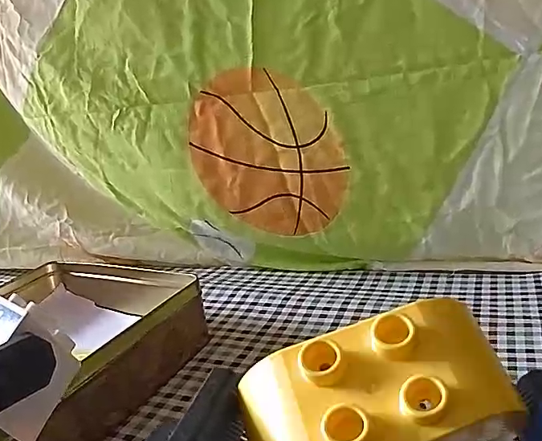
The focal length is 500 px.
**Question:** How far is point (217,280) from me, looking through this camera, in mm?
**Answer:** Approximately 508 millimetres

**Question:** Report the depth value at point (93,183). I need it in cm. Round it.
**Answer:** Approximately 54 centimetres

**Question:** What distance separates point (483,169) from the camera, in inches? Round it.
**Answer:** Approximately 16 inches

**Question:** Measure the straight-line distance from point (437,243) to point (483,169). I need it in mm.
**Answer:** Approximately 81 millimetres

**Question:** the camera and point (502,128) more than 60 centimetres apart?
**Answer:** Nope

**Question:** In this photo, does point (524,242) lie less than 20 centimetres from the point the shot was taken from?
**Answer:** Nope

